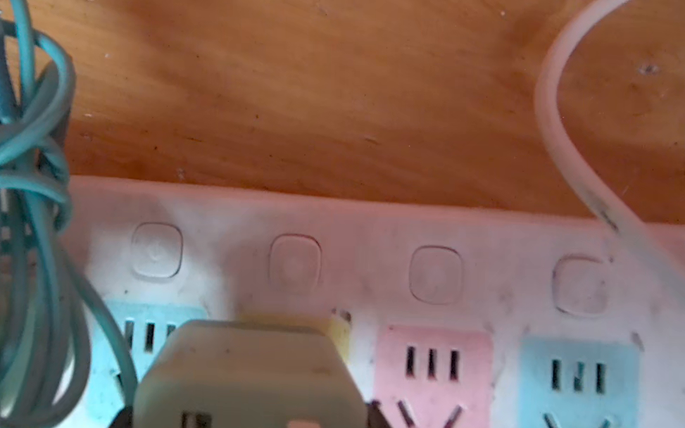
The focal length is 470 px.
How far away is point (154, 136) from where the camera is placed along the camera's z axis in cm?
16.3

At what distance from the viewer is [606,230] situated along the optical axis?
162 millimetres

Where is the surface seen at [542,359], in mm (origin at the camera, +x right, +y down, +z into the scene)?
(56, 39, 159)

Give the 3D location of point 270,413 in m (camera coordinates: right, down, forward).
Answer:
(-0.013, 0.030, 0.081)

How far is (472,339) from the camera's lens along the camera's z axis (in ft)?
0.51

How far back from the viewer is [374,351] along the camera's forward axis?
0.495 ft

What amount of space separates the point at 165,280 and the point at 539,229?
114 mm

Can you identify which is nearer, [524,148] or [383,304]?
[383,304]

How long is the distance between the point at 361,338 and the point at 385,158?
62mm

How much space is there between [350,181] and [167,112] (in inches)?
2.83

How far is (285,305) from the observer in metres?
0.15

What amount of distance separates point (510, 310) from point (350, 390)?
86 millimetres

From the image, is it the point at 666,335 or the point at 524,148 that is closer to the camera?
the point at 666,335

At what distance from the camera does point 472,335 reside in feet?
0.51

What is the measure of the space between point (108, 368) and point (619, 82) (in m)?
0.20

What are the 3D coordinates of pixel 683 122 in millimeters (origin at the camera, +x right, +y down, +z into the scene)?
(119, -32, 197)

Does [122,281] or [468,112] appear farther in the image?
[468,112]

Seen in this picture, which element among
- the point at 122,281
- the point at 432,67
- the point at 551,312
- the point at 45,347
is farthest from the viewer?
the point at 432,67

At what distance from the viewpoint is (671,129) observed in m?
0.20

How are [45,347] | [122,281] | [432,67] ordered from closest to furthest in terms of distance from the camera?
[45,347], [122,281], [432,67]

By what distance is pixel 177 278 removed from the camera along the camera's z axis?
0.14m

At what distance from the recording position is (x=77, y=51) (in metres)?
0.16

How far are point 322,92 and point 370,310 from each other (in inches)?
2.90
